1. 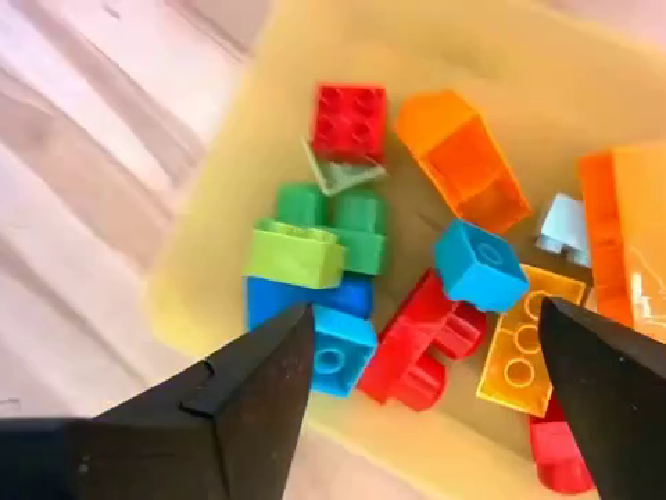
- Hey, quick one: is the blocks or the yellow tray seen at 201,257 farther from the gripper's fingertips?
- the yellow tray
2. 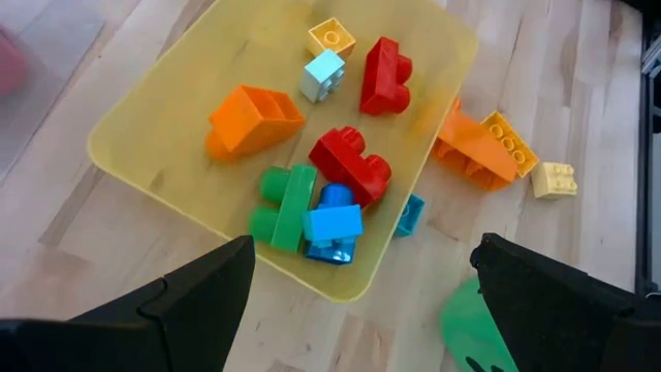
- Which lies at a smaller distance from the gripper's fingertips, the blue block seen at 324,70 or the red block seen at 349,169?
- the red block
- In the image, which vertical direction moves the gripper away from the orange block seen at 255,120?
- down
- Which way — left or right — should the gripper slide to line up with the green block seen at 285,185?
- left
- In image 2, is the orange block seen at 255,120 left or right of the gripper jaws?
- left
